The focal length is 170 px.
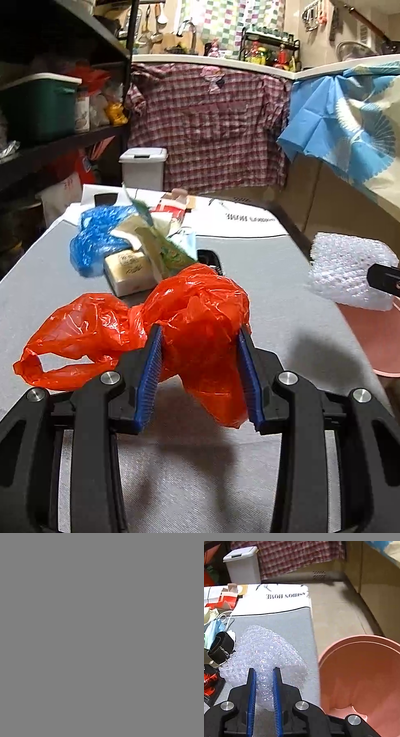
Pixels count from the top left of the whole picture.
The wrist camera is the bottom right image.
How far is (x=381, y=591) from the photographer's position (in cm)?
63.9

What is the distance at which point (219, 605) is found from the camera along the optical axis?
378mm

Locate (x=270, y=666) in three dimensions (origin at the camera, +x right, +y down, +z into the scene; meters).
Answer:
(-0.024, 0.021, 0.128)

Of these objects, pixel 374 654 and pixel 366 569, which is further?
pixel 366 569

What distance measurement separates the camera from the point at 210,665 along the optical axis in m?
0.267

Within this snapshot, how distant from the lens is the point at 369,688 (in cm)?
45.3

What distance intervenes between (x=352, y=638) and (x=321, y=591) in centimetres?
84.9

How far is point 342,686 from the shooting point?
1.497 ft

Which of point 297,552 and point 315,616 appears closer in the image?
point 315,616

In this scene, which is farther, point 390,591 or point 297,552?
point 297,552

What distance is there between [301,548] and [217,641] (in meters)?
1.009

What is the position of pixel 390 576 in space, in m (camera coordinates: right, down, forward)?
(0.335, -0.217, 0.535)

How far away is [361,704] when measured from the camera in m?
0.500

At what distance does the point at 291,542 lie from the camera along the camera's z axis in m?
1.031

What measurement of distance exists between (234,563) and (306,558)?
497 millimetres

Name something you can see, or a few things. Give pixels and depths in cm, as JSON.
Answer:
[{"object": "pink bucket", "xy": [374, 686], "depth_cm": 44.0}]

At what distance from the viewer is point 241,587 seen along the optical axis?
46.3 cm

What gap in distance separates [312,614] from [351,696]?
560mm
